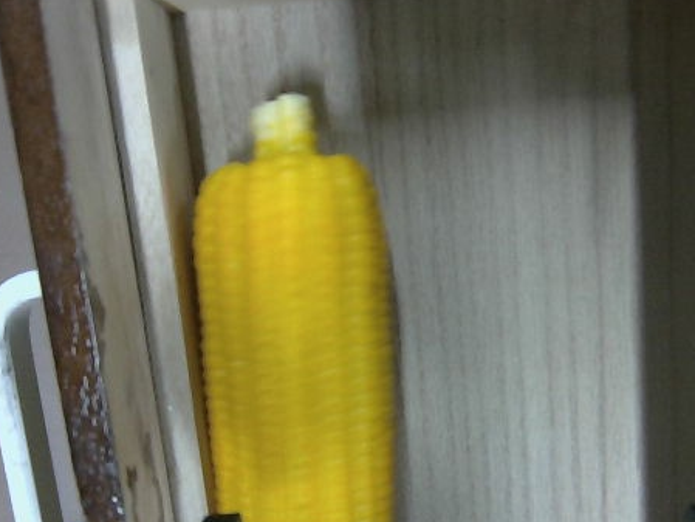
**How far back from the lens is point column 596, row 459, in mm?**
260 millimeters

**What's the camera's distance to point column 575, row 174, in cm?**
24.2 centimeters

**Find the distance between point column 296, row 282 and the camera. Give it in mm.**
207 millimeters

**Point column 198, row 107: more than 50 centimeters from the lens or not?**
Nope

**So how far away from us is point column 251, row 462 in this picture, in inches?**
8.5 inches

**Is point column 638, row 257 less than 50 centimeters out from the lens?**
Yep

